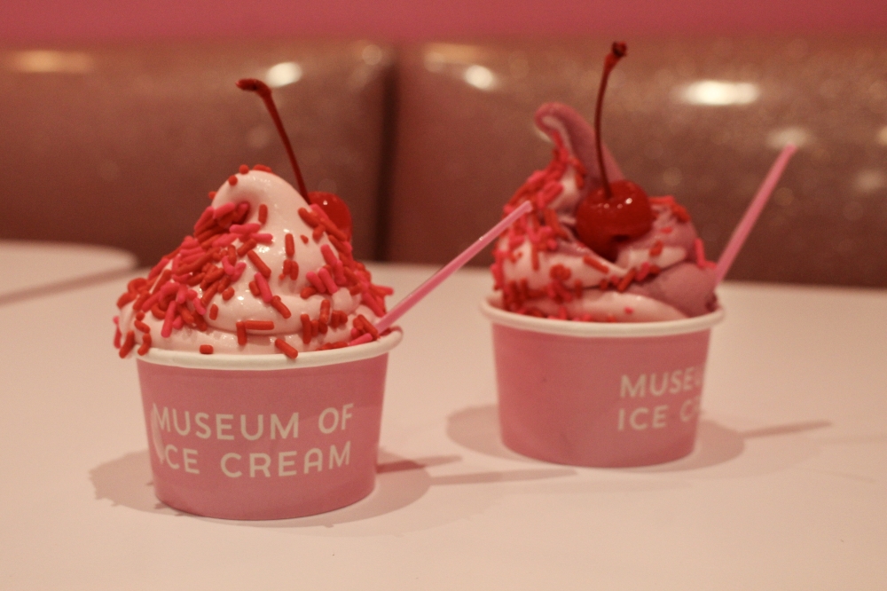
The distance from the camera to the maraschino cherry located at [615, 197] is 22.3 in.
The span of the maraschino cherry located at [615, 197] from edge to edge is 0.9 in.
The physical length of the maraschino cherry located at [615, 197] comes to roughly 3.2 in.
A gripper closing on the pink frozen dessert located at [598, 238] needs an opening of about 3.6 in.
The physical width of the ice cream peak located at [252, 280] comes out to 3.3 in.
